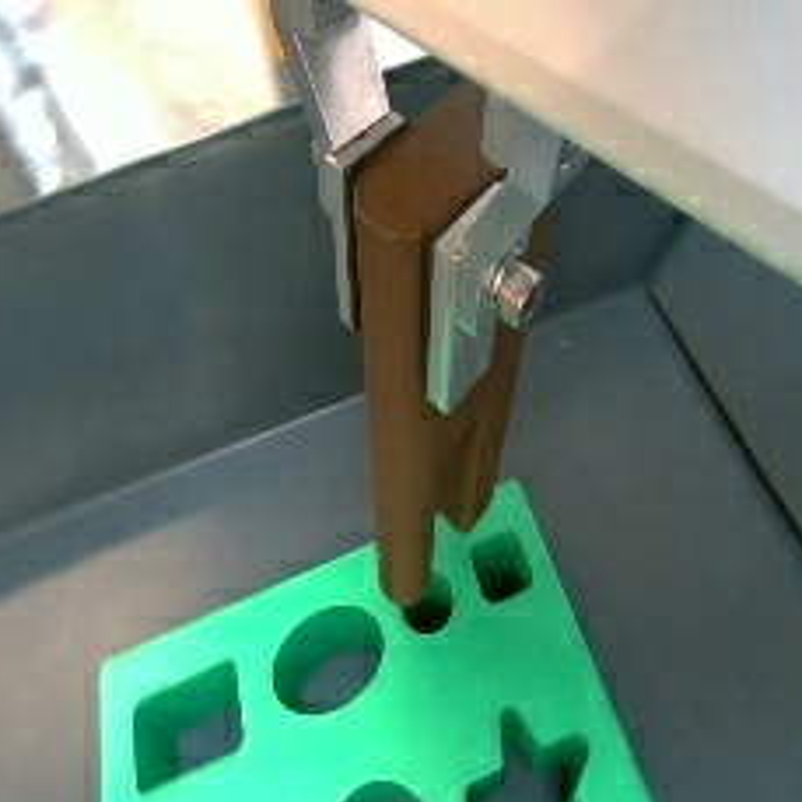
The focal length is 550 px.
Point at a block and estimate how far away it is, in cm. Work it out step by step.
Position in the image: (295, 737)
Endpoints: (99, 688), (604, 688)
Size in the image = 604 - 99 = 505 px
Physical size ~ 24.1 cm
Depth = focal length * physical size / size in the image = 550 * 24.1 / 505 = 26.2 cm
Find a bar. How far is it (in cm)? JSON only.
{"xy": [422, 386], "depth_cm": 14.4}
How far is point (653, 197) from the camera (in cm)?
36.4
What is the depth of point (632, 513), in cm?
32.8
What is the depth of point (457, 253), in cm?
11.2
